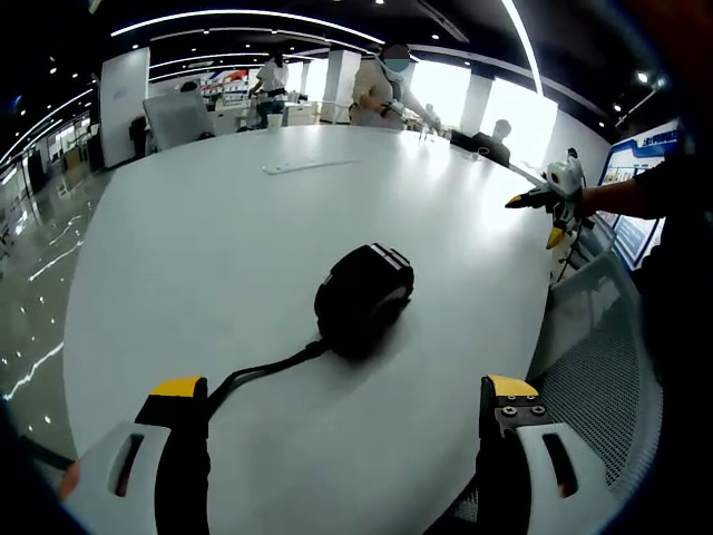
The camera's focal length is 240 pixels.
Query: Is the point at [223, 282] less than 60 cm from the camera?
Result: yes
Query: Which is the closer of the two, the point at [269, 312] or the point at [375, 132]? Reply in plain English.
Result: Looks like the point at [269, 312].
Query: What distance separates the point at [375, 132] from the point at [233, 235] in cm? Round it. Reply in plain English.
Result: Roughly 125 cm.
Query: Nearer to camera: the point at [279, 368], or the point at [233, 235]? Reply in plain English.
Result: Going with the point at [279, 368].
